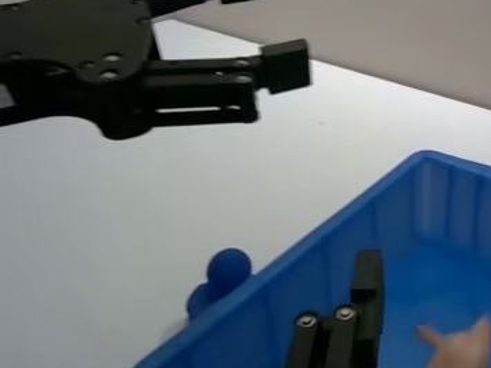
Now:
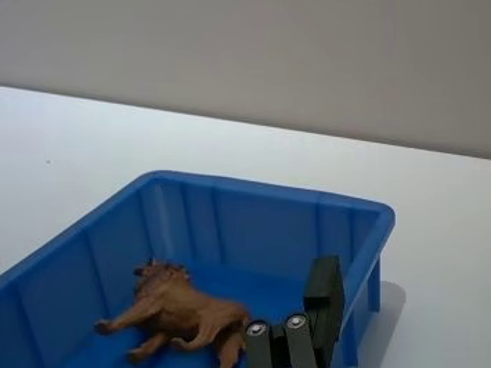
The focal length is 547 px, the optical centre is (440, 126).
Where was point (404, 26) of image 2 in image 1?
out of view
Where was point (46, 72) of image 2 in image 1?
[317, 43]
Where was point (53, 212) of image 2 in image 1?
[326, 171]
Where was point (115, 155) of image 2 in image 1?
[372, 125]
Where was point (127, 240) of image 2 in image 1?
[399, 212]
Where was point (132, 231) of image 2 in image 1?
[403, 205]
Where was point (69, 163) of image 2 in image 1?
[336, 128]
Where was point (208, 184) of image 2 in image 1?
[475, 172]
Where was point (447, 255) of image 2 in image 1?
out of view
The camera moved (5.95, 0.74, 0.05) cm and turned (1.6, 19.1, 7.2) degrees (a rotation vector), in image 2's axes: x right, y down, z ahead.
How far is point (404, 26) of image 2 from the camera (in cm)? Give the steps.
Match in image 1: out of view, so can't triangulate
Estimated depth ≈ 53.1 cm
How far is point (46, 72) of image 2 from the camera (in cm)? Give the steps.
Match in image 1: (317, 43)
Lens distortion: too large to triangulate
Estimated depth ≈ 64.3 cm
